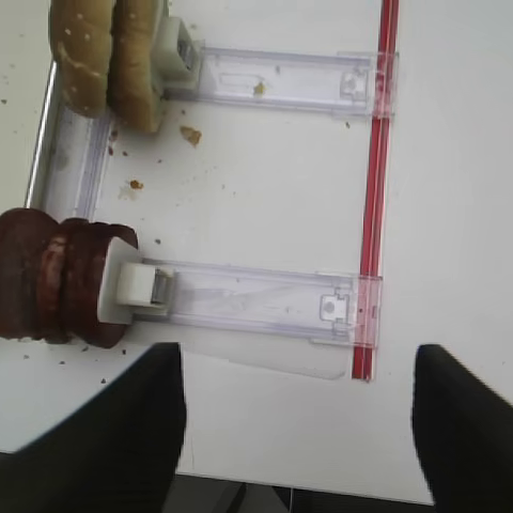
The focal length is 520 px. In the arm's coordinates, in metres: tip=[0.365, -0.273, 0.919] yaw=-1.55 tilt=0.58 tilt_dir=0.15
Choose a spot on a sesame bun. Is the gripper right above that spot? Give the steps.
Sesame bun: pixel (106, 48)
Going straight down, the gripper lands at: (322, 361)
Offset right in the picture ≈ -0.088 m
Offset up in the picture ≈ 0.132 m
Picture right, in the arm's axes = (cos(yaw), sin(yaw)) = (cos(-1.55), sin(-1.55)) = (0.021, -1.000)
Picture up, in the arm's axes = (-sin(yaw), cos(yaw)) = (1.000, 0.021)
Move = offset right × picture right + offset up × picture up = -0.088 × (0.021, -1.000) + 0.132 × (1.000, 0.021) = (0.130, 0.091) m
Goal = tip + move = (0.365, -0.273) + (0.130, 0.091) = (0.495, -0.182) m
Distance to move = √(0.130² + 0.091²) = 0.159 m
Lined up (within 0.02 m)? 0.159 ≥ 0.02, so no
